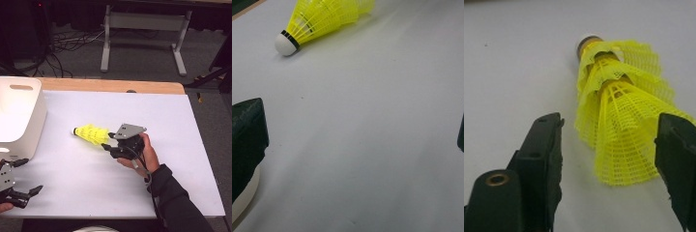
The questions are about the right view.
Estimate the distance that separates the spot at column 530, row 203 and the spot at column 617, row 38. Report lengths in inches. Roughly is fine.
9in
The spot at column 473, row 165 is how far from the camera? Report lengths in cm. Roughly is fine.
17cm
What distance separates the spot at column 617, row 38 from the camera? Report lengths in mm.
270mm
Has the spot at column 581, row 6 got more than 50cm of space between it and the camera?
no
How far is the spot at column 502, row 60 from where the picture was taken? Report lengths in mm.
230mm
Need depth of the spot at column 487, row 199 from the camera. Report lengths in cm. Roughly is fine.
6cm
